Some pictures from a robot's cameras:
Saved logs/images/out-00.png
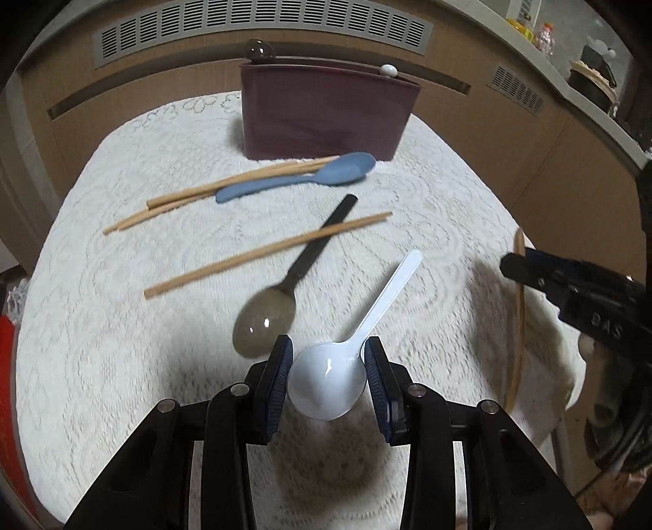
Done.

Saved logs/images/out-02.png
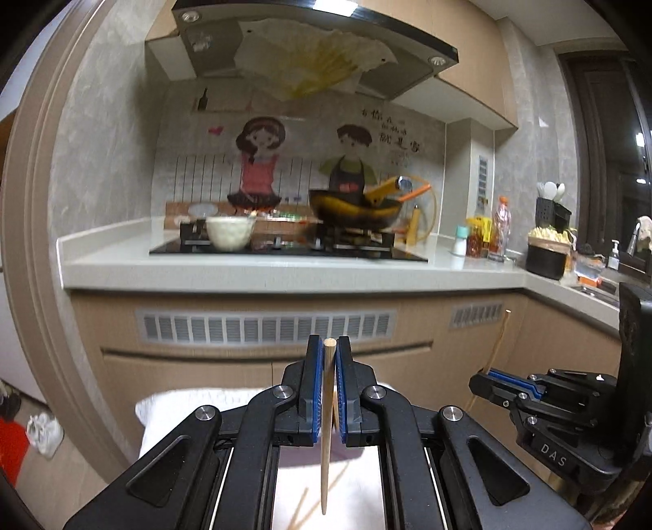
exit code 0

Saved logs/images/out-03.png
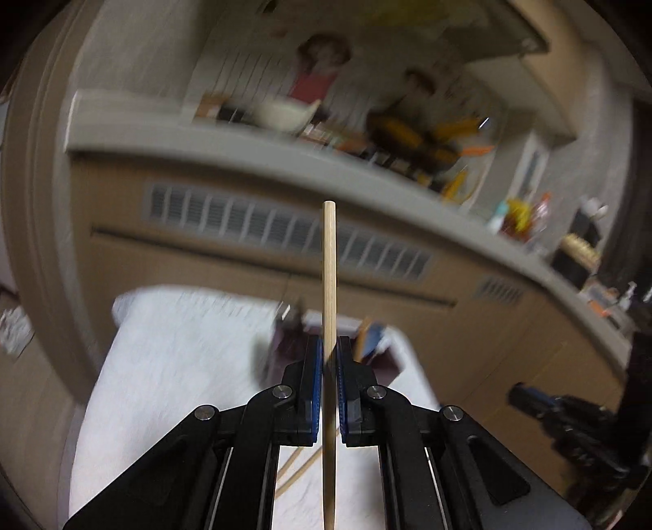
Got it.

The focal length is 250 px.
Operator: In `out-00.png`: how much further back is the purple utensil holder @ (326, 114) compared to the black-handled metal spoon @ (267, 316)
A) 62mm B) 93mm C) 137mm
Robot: A
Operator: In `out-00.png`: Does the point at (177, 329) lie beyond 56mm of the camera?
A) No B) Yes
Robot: B
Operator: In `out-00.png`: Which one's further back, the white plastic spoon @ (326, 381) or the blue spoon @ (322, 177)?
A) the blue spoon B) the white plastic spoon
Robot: A
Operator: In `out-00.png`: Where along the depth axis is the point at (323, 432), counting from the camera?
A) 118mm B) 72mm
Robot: A
